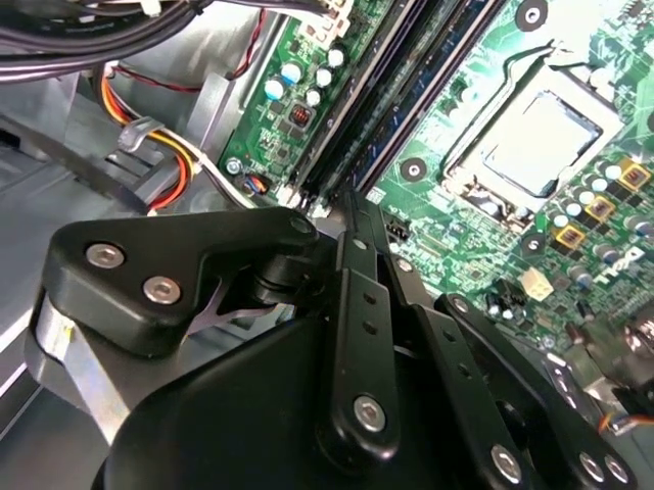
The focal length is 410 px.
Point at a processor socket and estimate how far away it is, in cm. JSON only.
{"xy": [546, 125], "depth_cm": 16.9}
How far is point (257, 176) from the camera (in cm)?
19.6
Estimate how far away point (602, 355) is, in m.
0.21
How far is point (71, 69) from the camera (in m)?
0.12
